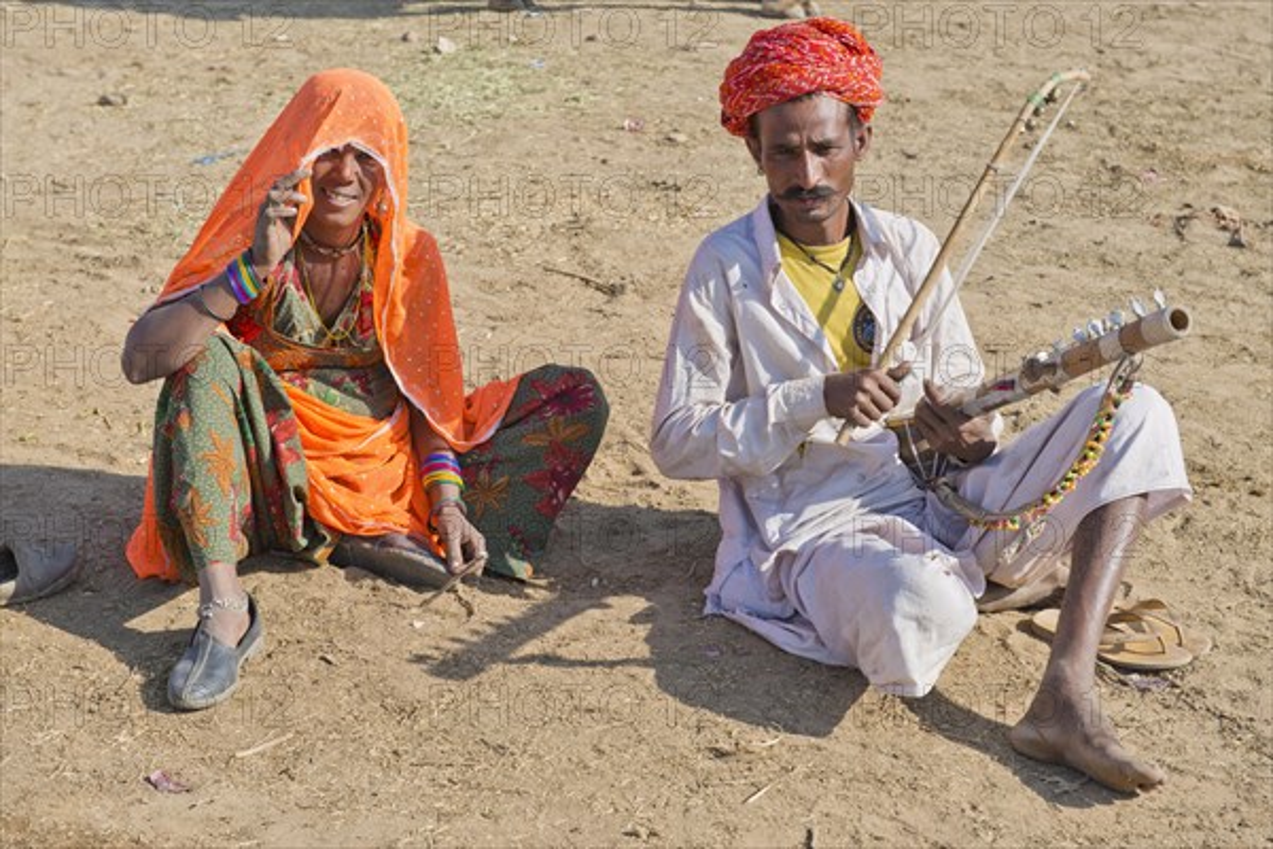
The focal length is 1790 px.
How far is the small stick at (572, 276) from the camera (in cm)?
676.6
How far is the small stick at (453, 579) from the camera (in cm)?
461.7
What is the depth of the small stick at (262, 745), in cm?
408.2
